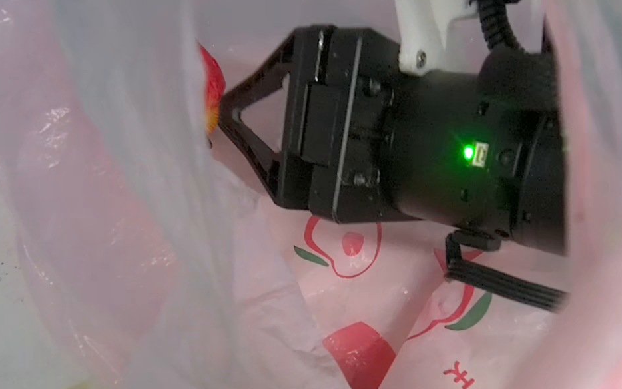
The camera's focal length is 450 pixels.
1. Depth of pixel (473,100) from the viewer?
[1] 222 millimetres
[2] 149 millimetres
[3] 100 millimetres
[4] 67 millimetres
[2]
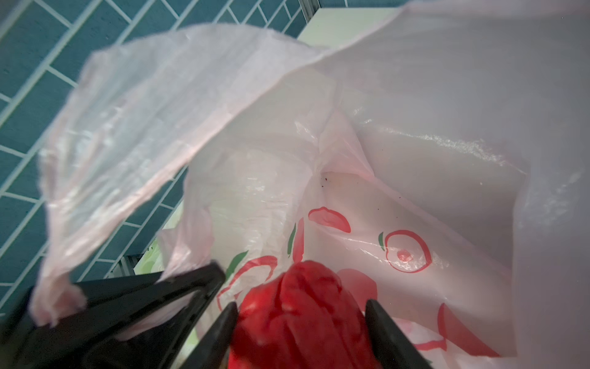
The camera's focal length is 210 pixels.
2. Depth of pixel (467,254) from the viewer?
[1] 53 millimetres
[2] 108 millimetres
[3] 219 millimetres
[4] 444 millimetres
[3]
